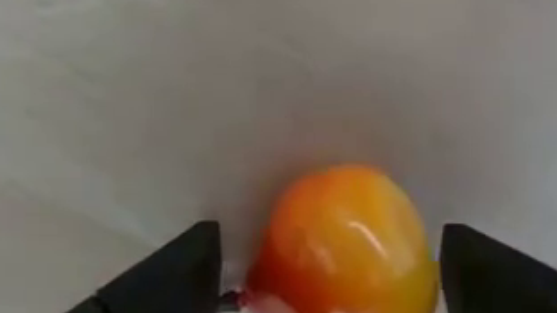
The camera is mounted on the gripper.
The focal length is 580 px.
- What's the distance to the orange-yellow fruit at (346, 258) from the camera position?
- 9.0 centimeters
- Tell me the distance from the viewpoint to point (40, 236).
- 10.8 centimeters
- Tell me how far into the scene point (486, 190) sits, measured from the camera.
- 11.5 centimeters
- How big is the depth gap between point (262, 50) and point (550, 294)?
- 2.7 centimeters
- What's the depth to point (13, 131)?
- 10.2 centimeters
